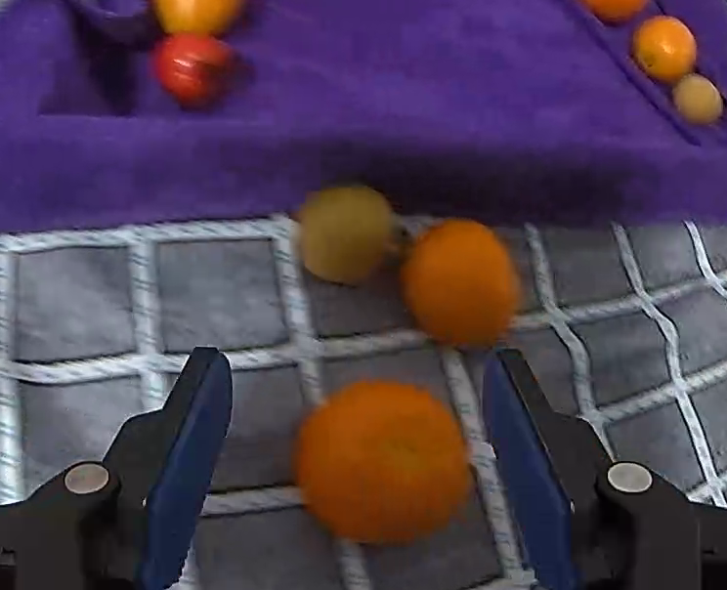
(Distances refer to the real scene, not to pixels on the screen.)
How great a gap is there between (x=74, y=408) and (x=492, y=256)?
0.12m

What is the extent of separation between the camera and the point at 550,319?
19.0 cm

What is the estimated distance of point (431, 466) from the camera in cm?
12.9

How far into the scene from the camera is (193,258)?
164mm

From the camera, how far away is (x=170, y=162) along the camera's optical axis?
0.477ft

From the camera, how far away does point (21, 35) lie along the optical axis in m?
0.14

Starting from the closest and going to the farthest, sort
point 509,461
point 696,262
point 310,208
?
point 509,461 → point 310,208 → point 696,262

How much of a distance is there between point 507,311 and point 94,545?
122 millimetres

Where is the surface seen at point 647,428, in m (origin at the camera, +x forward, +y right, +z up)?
(0.182, 0.094, -0.047)

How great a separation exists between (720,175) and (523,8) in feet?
0.39

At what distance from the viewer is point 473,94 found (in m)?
0.22

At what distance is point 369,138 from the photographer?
156 millimetres

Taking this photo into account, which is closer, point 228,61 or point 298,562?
point 298,562

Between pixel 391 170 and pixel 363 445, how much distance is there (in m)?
0.08

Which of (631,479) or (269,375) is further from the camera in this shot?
(269,375)

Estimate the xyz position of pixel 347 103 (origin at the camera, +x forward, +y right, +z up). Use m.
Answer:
(0.198, -0.005, 0.065)

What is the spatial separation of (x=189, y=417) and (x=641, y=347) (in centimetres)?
16.0

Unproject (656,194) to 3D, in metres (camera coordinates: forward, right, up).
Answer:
(0.203, 0.109, 0.034)

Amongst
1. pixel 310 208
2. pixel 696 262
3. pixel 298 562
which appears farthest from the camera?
pixel 696 262

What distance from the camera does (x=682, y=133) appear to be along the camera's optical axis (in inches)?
9.58

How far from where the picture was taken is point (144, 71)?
18.0 centimetres

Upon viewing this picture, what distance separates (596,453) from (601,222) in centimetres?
14.5

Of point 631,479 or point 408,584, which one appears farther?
point 408,584
